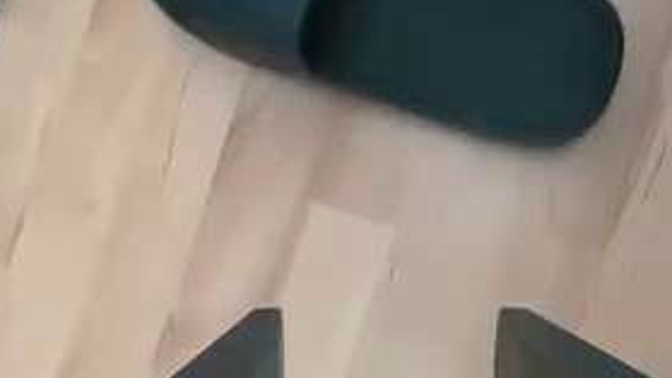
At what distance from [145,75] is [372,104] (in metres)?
0.12

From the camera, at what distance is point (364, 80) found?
0.35 meters

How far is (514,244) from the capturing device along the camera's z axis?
0.36 metres

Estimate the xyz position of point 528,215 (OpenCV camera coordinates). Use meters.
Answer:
(0.087, 0.012, 0.356)

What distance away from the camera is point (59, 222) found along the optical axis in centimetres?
40.4

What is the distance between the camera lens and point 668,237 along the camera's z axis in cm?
34.3

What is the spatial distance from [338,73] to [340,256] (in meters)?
0.09

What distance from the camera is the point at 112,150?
400mm

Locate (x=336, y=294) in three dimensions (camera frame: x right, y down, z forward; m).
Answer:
(0.000, 0.051, 0.372)

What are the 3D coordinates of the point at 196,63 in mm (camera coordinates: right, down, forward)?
(-71, -63, 394)

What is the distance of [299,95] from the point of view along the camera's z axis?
1.253 feet

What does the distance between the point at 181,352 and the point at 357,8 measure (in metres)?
0.19

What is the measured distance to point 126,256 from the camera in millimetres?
395

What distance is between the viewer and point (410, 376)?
363 millimetres

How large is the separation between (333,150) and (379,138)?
0.02m

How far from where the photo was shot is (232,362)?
0.09 meters

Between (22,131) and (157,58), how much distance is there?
84mm

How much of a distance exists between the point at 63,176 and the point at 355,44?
0.17 meters
